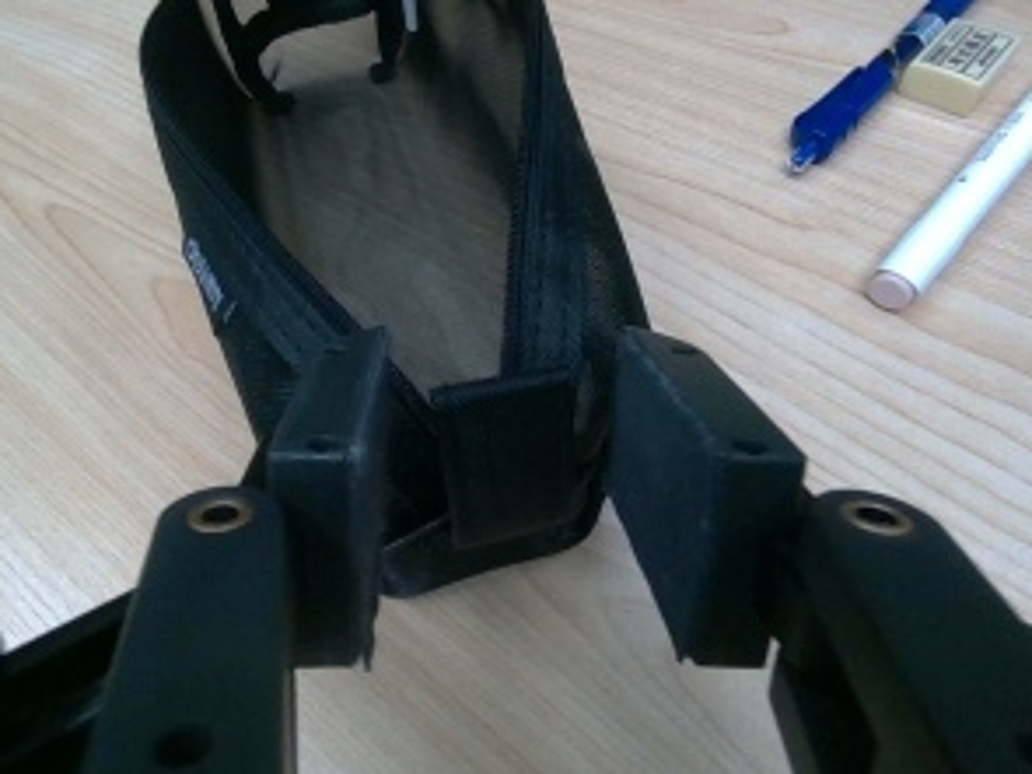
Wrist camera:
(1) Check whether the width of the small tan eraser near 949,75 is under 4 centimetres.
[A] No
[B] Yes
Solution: [B]
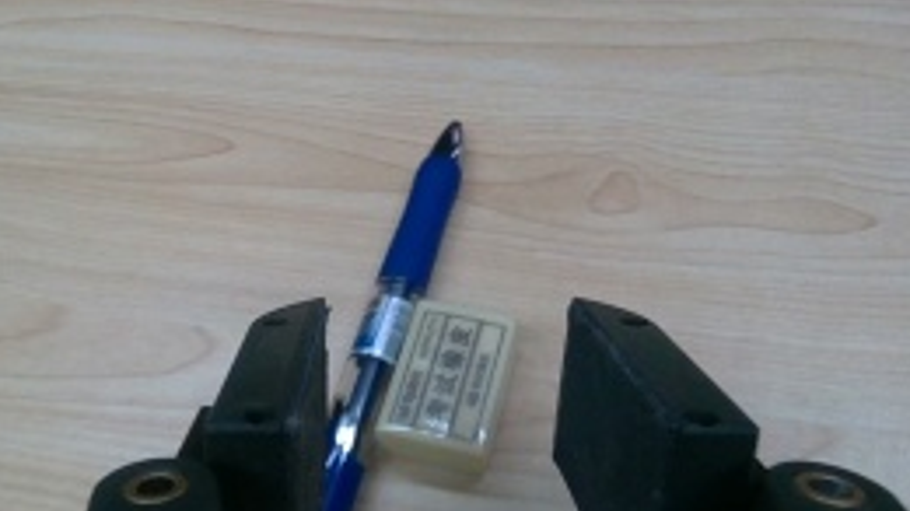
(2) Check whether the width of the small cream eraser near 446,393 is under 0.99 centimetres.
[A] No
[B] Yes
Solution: [A]
